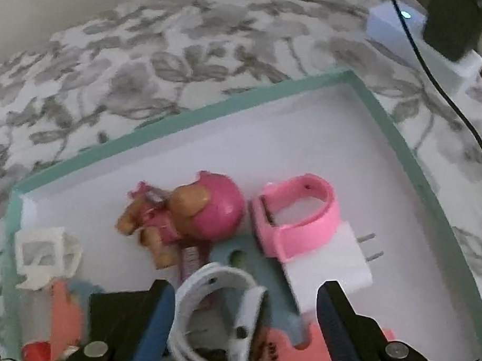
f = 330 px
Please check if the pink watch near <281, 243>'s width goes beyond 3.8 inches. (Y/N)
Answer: N
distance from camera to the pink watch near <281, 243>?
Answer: 15.6 centimeters
